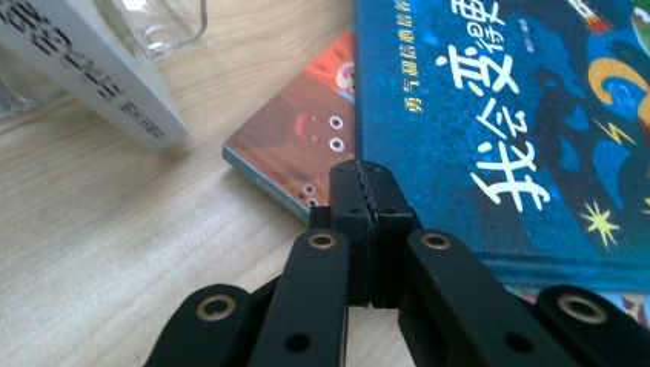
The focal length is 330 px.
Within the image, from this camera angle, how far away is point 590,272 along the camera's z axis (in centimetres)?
10.9

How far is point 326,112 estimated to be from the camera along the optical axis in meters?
0.132

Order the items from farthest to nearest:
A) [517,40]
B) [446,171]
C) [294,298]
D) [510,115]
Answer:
[517,40] > [510,115] > [446,171] > [294,298]

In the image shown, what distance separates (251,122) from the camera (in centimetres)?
12.2

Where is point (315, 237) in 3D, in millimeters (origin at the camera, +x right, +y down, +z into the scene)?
(-2, 12, 75)

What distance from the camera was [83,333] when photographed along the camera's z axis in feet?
0.338

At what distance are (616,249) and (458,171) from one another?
0.213 ft

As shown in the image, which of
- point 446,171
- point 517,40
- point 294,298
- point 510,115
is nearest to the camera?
point 294,298

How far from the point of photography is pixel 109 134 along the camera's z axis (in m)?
0.129

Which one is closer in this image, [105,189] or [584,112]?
[105,189]

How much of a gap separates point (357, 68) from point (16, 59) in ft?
0.440

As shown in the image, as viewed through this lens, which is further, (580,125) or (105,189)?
(580,125)

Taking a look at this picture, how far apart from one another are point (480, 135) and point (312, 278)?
95 millimetres

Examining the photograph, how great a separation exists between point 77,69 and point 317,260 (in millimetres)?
71

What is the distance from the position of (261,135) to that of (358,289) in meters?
0.067

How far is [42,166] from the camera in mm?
118

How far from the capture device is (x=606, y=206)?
5.05 inches

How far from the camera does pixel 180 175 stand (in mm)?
129

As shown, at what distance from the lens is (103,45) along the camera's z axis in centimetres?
7.7

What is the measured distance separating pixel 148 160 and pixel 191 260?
43mm

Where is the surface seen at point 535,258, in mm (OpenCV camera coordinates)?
(66, 24, 104)

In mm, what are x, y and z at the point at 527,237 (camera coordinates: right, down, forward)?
(66, 18, 108)

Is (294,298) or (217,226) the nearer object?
(294,298)
